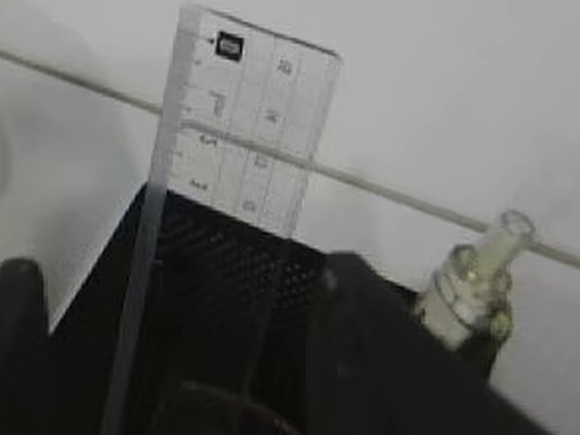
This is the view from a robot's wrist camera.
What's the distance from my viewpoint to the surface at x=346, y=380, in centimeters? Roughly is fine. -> Around 10 cm
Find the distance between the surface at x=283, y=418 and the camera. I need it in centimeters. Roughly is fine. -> Around 27 cm
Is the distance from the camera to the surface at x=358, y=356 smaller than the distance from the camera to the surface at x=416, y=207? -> Yes
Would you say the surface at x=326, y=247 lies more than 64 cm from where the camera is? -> No
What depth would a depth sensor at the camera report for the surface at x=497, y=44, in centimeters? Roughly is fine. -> Around 34 cm
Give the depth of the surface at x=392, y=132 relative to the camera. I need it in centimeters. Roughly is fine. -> Around 33 cm
